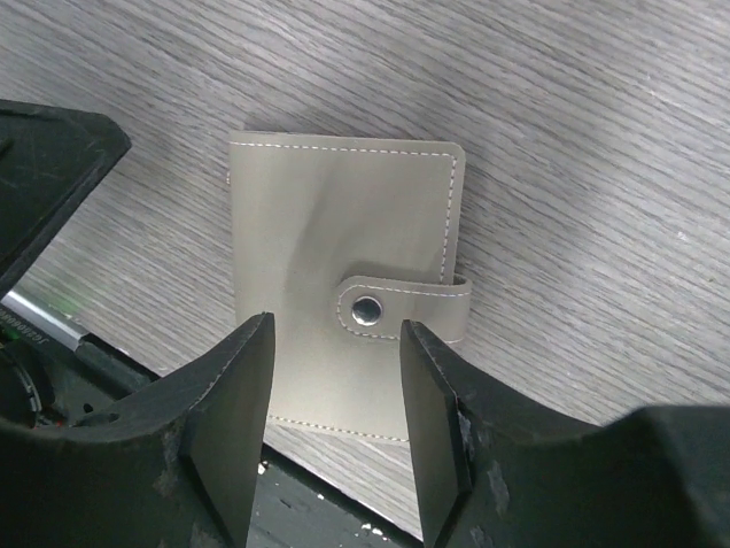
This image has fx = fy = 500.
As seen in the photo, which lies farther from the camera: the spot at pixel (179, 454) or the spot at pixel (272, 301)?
spot at pixel (272, 301)
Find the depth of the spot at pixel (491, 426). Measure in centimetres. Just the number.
6.9
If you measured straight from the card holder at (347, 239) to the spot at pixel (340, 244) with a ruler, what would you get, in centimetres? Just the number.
0.3
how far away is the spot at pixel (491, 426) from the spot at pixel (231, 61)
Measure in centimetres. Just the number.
14.9
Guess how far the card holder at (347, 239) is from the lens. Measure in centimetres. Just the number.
15.8
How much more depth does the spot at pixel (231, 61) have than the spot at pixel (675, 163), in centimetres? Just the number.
2.3
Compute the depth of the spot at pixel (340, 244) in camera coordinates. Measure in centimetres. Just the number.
15.9
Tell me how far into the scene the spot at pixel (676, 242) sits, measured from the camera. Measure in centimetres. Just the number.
15.0
